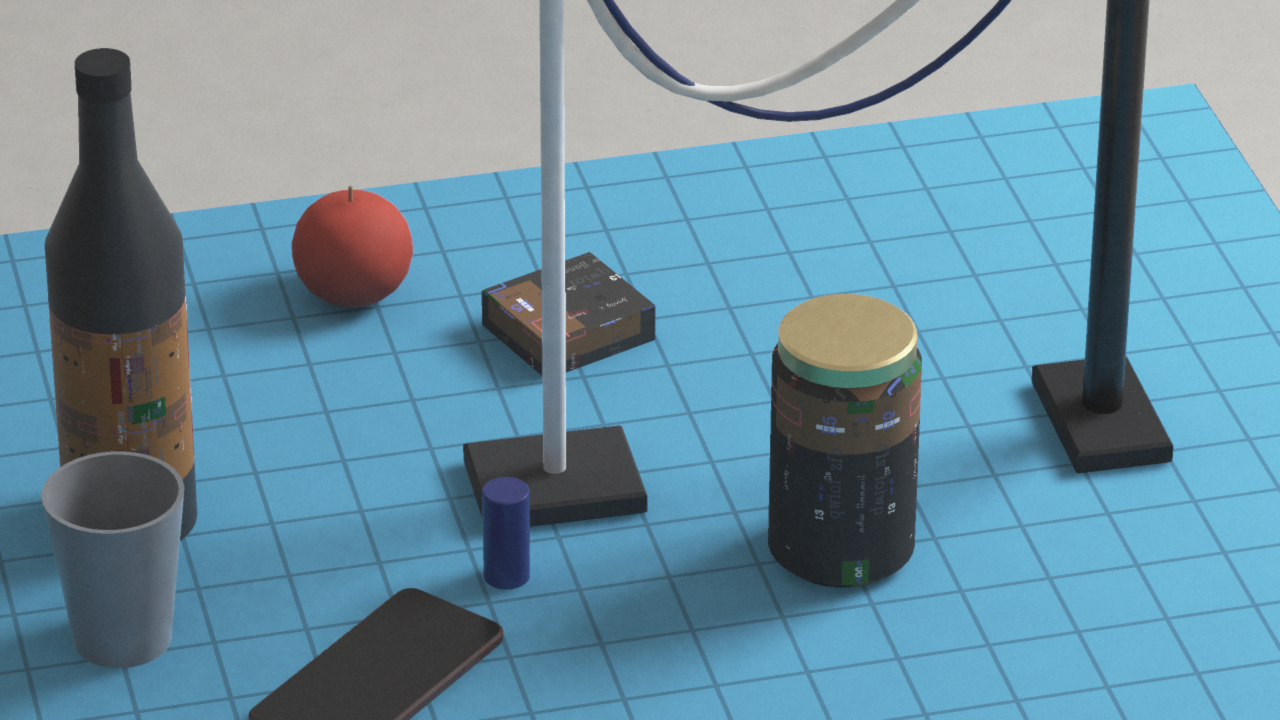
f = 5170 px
From the lens, the cup at pixel [116, 553] is about 2.8 m away.
The front-to-back separation from the bottle at pixel [118, 293] back to the surface at [506, 6] is 2.5 m.
In camera coordinates, the surface at [778, 344] has a depth of 2.8 m.
The cylinder at pixel [506, 533] has a depth from the camera of 2.9 m.
